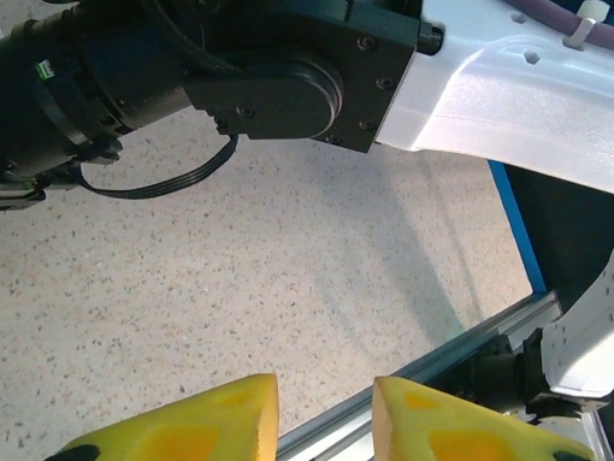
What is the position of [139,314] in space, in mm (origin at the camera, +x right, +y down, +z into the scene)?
(-118, 59, 333)

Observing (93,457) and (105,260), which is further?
(105,260)

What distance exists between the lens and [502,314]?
658mm

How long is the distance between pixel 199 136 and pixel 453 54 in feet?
0.944

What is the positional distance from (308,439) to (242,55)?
0.331m

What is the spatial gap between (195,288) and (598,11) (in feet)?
0.998

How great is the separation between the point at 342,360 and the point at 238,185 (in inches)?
7.41

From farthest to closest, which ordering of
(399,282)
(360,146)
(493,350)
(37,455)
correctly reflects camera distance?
(493,350) → (399,282) → (37,455) → (360,146)

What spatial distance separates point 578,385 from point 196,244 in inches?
14.12

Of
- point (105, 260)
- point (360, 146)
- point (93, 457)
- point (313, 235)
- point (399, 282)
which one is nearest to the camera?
point (93, 457)

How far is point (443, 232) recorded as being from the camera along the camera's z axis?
61.5 centimetres

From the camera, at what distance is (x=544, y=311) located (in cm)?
74.6

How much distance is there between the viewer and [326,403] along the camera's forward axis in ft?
1.362

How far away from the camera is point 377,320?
48.6 centimetres

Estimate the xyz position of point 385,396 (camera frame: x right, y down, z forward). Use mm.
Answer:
(13, 28, 78)

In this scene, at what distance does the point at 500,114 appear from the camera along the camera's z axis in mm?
175

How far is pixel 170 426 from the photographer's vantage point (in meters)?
0.071

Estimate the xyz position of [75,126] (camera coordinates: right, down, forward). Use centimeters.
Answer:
(-9.7, -4.3, 19.8)

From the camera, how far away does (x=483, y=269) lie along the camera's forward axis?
0.656 metres

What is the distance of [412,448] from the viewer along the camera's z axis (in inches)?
2.48

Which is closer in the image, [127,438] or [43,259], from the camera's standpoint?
[127,438]

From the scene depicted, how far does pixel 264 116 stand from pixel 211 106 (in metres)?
0.020

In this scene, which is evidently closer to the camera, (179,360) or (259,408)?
(259,408)
